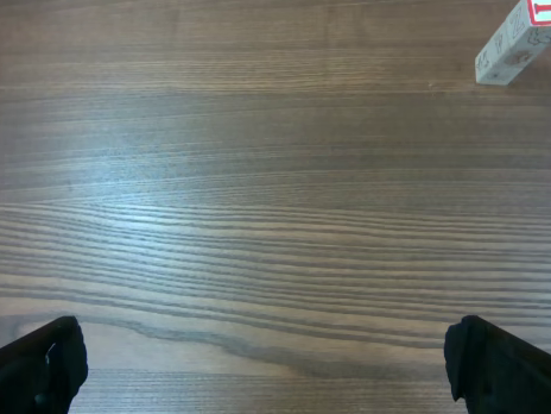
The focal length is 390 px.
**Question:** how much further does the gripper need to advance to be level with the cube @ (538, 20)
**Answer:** 25.2 cm

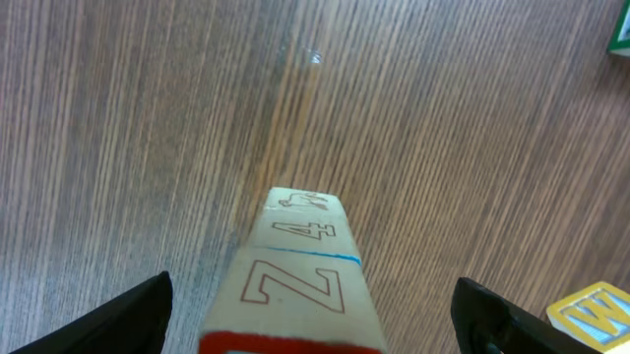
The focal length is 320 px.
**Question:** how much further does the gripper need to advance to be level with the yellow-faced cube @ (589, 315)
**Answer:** 3.0 cm

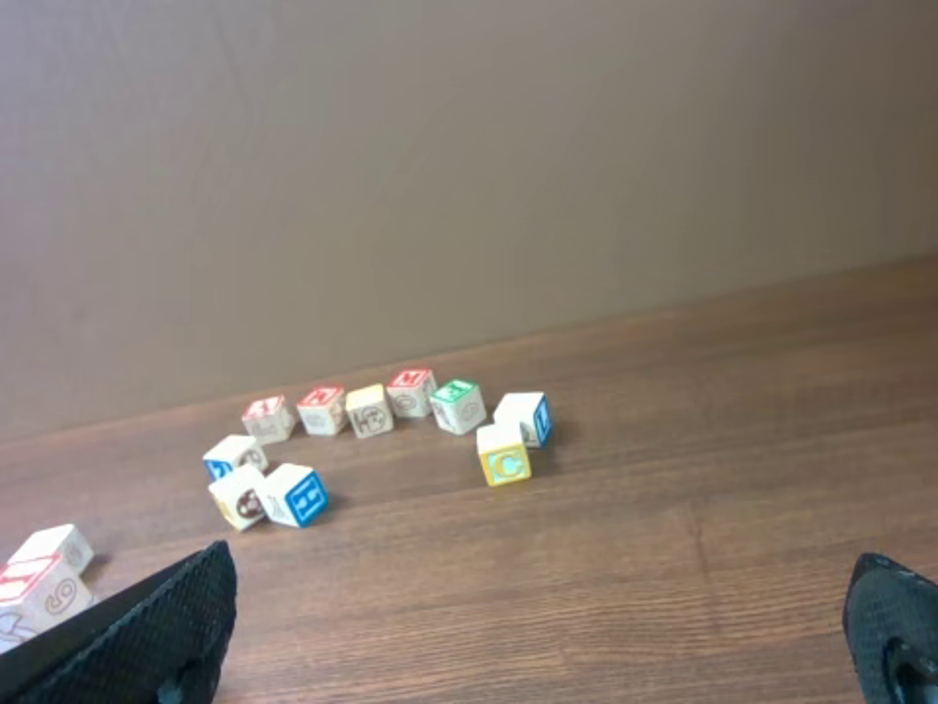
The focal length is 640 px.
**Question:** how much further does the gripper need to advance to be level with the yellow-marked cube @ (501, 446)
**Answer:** 28.3 cm

